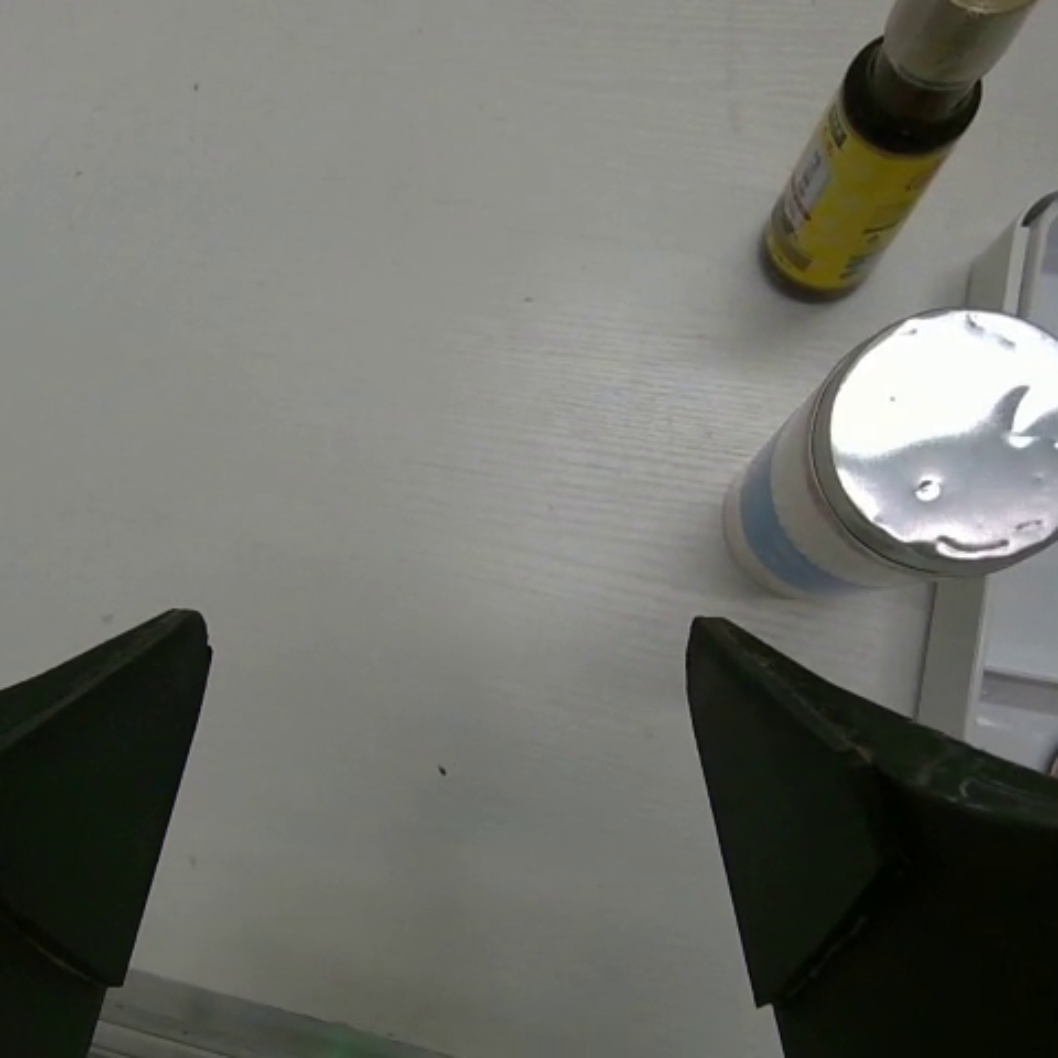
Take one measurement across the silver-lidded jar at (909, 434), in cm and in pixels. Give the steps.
Physical size ≈ 5.5 cm
Endpoints: (895, 325), (928, 579)
Apparent size = √((928 − 895)² + (579 − 325)²) = 256 px
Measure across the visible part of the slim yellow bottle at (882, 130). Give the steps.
Physical size ≈ 3.5 cm
Endpoints: (832, 103), (940, 162)
Apparent size = √((940 − 832)² + (162 − 103)²) = 123 px
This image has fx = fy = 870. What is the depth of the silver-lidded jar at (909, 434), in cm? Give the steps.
Depth = focal length × physical size / apparent size = 870 × 5.5 / 256 = 18.7 cm
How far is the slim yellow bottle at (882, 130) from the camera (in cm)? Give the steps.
Depth = focal length × physical size / apparent size = 870 × 3.5 / 123 = 24.8 cm
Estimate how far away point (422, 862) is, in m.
0.331
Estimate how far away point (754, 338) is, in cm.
33.7
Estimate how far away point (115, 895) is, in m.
0.115
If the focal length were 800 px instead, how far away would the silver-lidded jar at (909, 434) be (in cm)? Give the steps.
Depth = focal length × physical size / apparent size = 800 × 5.5 / 256 = 17.2 cm
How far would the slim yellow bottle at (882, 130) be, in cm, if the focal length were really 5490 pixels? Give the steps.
Depth = focal length × physical size / apparent size = 5490 × 3.5 / 123 = 156.2 cm
